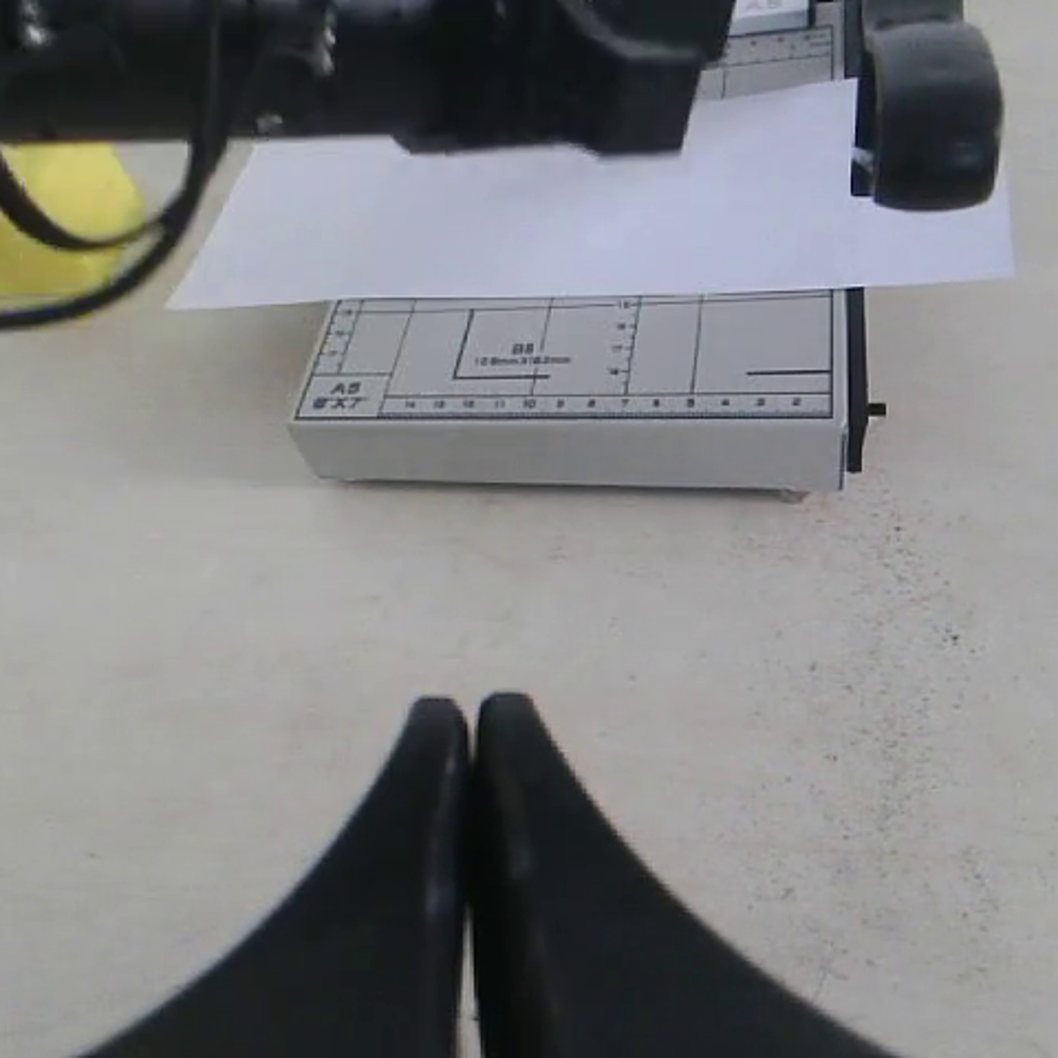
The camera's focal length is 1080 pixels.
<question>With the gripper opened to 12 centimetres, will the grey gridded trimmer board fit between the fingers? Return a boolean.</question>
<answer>True</answer>
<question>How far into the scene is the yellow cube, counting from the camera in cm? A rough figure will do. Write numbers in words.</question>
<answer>Forty-eight centimetres.</answer>
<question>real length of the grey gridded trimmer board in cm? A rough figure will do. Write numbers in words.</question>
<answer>Eighteen centimetres.</answer>
